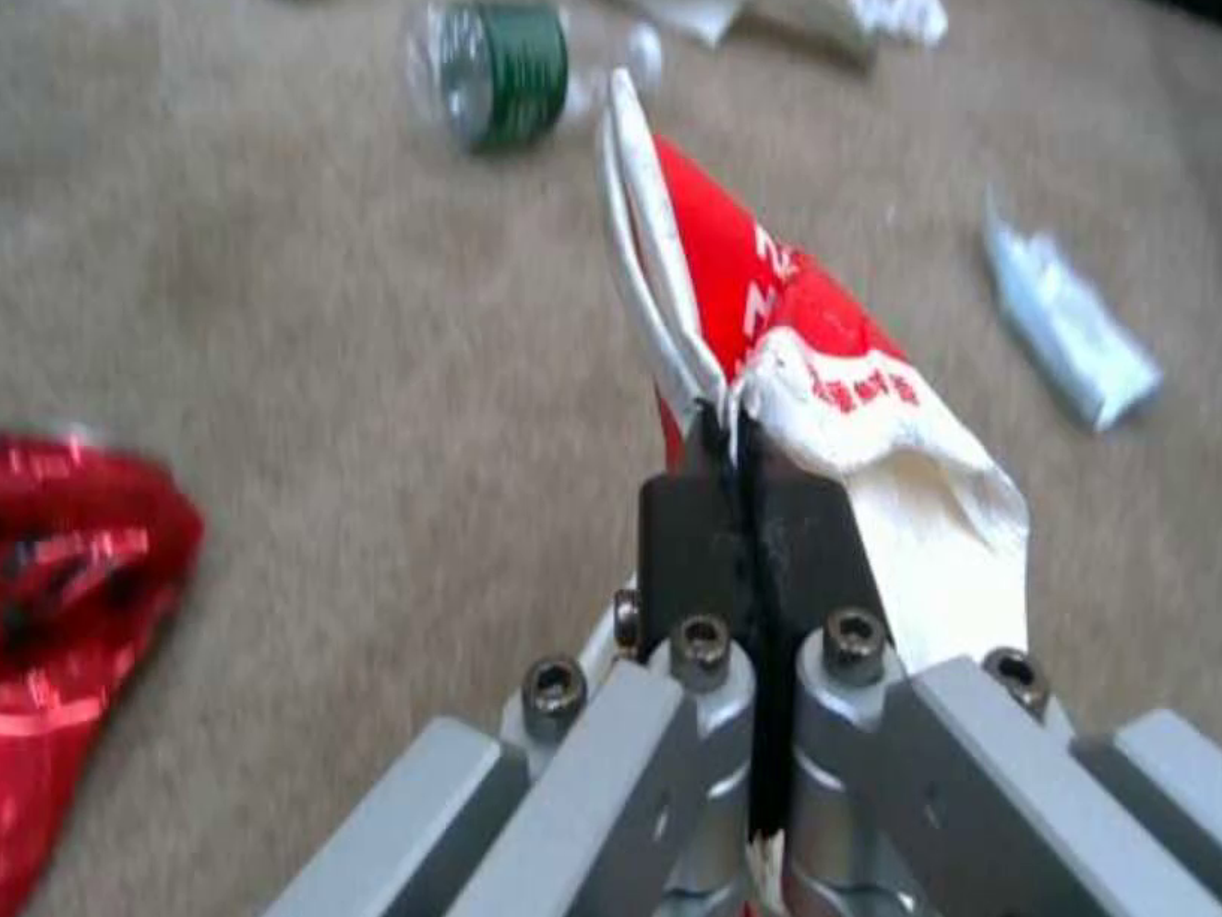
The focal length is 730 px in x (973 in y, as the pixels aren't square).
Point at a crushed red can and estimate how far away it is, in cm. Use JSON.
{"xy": [71, 534], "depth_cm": 20.5}
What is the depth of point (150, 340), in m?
0.29
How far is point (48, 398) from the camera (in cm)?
26.6
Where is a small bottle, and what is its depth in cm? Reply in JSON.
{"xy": [504, 71], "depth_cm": 40.2}
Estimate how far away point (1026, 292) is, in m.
0.42
